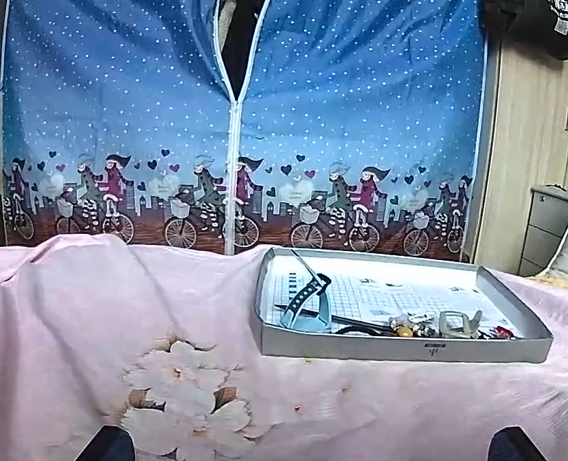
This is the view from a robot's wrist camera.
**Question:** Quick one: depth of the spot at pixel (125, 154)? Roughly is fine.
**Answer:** The depth is 46 inches.

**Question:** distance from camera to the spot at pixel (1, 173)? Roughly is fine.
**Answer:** Roughly 46 inches.

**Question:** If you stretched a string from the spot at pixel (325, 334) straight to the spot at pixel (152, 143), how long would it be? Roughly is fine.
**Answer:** approx 37 inches

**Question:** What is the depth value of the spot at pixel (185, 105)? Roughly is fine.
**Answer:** It's about 45 inches away.

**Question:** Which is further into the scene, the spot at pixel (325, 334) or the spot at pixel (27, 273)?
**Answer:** That's the spot at pixel (27, 273).

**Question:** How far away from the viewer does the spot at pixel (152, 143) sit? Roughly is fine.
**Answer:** The camera is 46 inches from the spot at pixel (152, 143).

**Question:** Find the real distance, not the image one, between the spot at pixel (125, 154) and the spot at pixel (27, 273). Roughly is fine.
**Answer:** About 29 inches apart.

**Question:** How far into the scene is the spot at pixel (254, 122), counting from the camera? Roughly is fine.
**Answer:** The depth is 46 inches.

